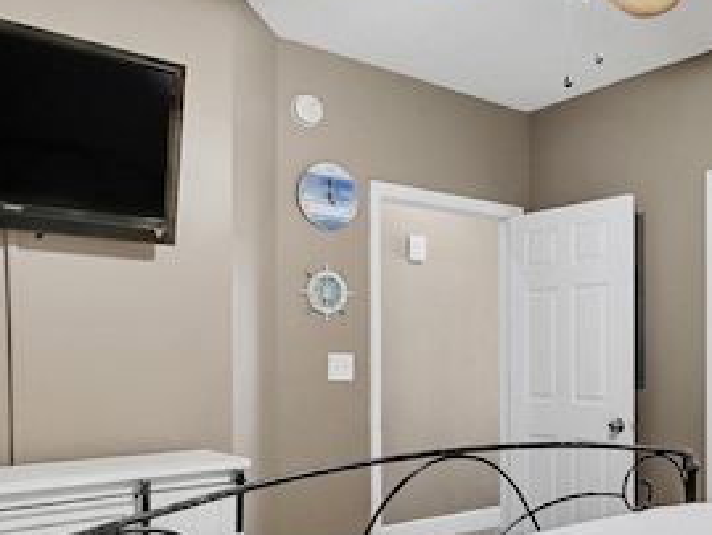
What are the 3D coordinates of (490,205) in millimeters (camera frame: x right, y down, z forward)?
(752, -336, 4174)

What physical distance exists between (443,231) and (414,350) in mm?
869

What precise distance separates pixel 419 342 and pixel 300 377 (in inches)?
72.9

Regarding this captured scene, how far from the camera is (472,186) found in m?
4.13

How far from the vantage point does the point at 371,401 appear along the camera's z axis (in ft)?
12.1

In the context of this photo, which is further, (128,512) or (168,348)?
(168,348)

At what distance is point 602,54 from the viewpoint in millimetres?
3469

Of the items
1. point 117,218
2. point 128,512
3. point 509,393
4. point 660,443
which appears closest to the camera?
point 128,512

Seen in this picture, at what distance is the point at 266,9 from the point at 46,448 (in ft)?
6.15

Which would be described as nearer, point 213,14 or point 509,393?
point 213,14

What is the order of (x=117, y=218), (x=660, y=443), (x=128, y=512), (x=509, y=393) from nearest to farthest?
(x=128, y=512)
(x=117, y=218)
(x=660, y=443)
(x=509, y=393)

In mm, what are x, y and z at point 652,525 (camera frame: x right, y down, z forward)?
(770, 675, 1820)

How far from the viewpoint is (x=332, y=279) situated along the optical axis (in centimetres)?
363

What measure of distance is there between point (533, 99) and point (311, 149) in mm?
1306

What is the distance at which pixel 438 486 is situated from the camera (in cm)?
504

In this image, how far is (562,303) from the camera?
3792 millimetres

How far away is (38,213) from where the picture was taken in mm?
2740

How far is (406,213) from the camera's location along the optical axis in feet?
17.3

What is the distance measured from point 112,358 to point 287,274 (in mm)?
883

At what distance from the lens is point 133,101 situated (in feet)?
9.51

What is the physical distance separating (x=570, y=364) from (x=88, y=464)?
7.19 ft

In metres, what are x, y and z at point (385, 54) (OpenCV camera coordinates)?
(0.17, -0.97, 3.73)

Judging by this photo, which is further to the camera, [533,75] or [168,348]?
[533,75]
